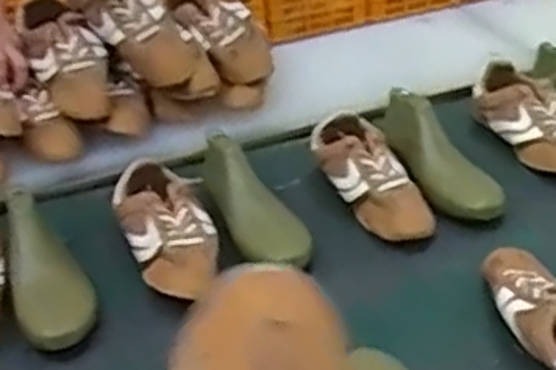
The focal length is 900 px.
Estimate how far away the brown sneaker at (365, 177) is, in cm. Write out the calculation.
Edge pixels: (328, 116), (412, 242)
Real size parallel to the image plane ≈ 19.4 cm
Size in the image = √((412 - 328)² + (242 - 116)²) = 151 px
Depth = focal length · real size / size in the image = 900 · 19.4 / 151 = 115.6 cm
